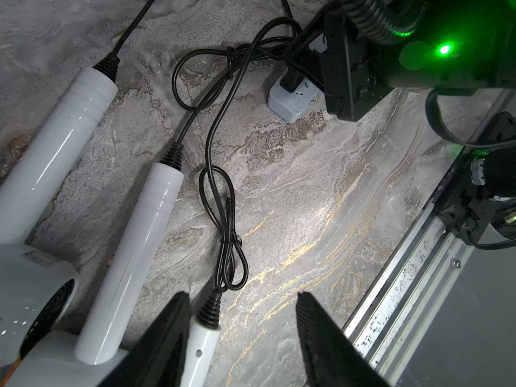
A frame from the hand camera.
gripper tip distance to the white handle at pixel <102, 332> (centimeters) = 16.2
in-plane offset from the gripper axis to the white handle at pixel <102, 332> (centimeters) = left: 11.9, down: 9.9
